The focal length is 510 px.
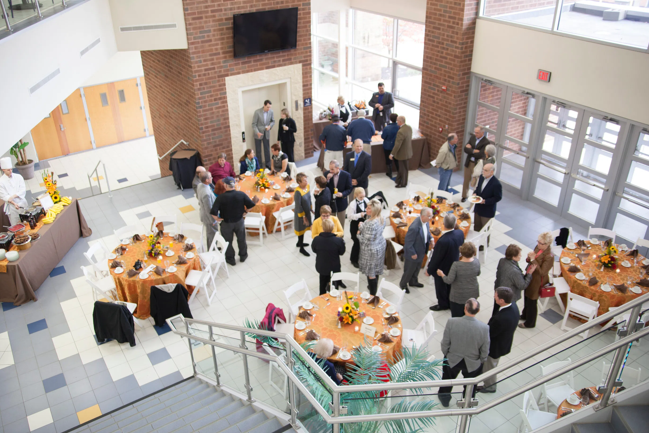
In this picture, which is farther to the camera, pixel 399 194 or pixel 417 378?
pixel 399 194

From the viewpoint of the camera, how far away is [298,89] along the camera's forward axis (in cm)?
1259

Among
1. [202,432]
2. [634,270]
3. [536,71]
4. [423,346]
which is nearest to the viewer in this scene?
[202,432]

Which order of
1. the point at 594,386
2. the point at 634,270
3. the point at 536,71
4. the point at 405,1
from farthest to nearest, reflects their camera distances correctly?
the point at 405,1 → the point at 536,71 → the point at 634,270 → the point at 594,386

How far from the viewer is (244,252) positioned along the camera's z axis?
931 centimetres

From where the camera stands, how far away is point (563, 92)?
9.65 metres

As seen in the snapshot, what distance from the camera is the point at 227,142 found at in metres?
12.0

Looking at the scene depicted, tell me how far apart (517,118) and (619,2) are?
286 cm

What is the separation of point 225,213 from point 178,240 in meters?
0.94

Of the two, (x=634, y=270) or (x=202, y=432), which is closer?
(x=202, y=432)

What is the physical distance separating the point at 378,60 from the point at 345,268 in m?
9.47

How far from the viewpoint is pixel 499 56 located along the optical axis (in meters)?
10.8

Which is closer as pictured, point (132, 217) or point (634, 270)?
point (634, 270)

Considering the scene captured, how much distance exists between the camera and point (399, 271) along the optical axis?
8.98 metres

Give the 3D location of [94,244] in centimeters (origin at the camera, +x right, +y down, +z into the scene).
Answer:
(-446, 55, 974)

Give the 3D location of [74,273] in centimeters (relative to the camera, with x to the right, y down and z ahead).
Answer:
(-458, 105, 920)

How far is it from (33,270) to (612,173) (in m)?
10.3

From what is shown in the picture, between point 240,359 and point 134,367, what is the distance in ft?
8.65

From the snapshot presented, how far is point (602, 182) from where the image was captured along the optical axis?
956cm

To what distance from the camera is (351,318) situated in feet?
21.3

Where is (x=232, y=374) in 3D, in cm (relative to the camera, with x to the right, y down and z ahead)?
(-105, 180, 573)

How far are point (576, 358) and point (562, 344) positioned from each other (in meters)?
2.05

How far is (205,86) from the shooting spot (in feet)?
36.5
